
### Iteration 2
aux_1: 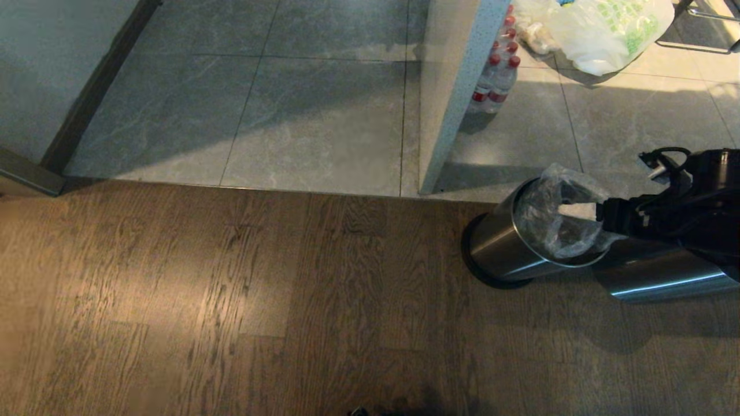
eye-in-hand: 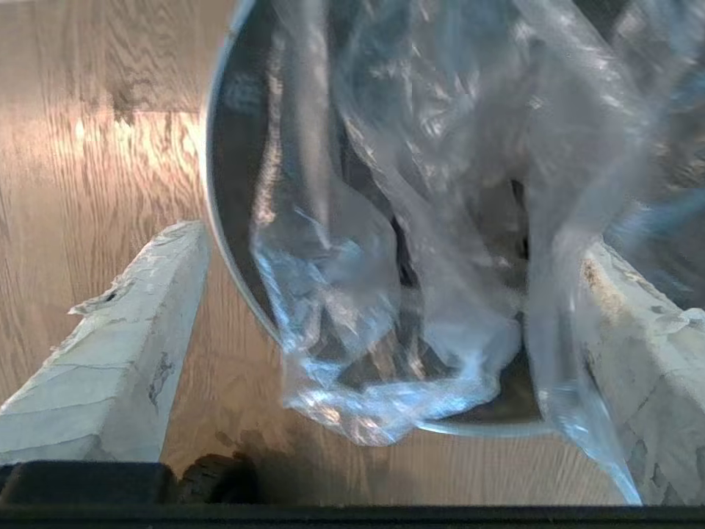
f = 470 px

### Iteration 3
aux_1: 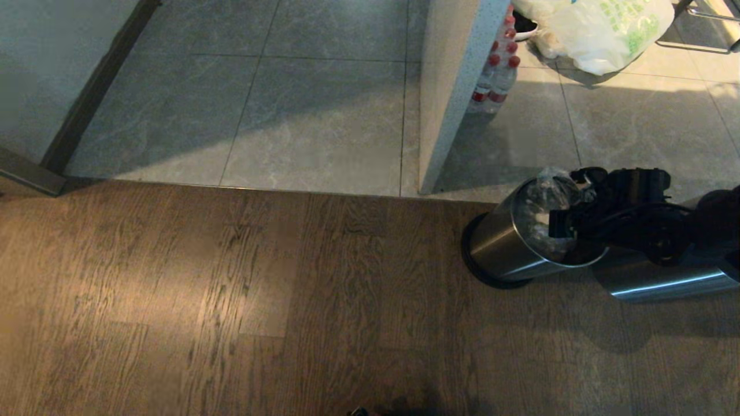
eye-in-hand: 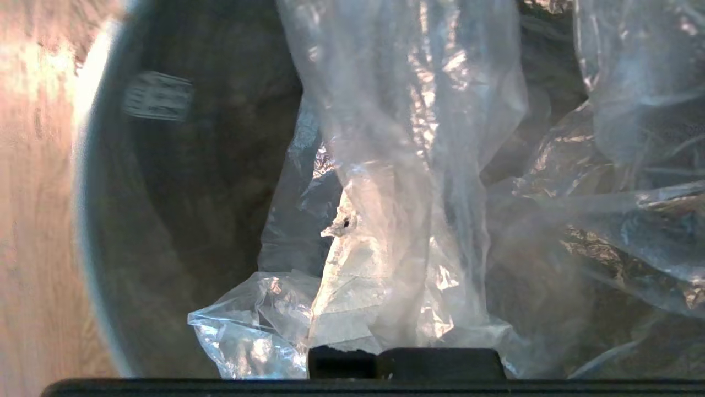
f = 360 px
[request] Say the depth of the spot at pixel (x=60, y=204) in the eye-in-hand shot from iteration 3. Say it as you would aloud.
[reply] fifty-four centimetres
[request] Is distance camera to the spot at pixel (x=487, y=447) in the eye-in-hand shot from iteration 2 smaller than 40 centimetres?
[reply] no
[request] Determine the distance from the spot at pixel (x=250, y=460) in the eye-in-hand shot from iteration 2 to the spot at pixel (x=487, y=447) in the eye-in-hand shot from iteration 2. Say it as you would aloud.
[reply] thirty-four centimetres
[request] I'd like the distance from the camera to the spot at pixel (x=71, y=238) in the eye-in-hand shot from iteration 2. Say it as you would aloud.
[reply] seventy-one centimetres
